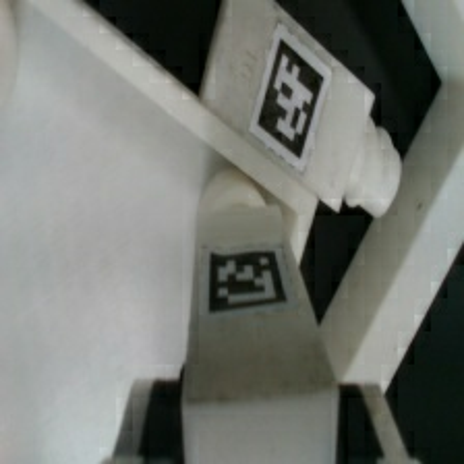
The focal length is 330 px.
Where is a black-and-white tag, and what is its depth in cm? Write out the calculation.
Location: (295, 83)
Edges: (261, 90), (321, 106)
Span in pixels = sqrt((321 - 261)**2 + (106 - 90)**2) = 62 px
Physical span ~ 2.5 cm
Depth = focal length * physical span / span in pixels = 330 * 2.5 / 62 = 13.3 cm
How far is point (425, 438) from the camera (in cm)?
20.6
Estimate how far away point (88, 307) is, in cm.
14.6
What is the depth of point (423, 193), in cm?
15.5
